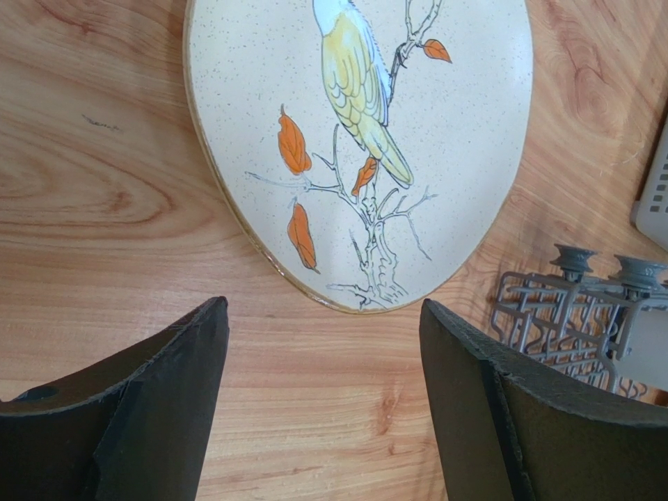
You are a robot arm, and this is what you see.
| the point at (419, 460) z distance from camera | 316 mm. |
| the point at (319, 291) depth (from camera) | 196 mm. |
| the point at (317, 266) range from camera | 203 mm. |
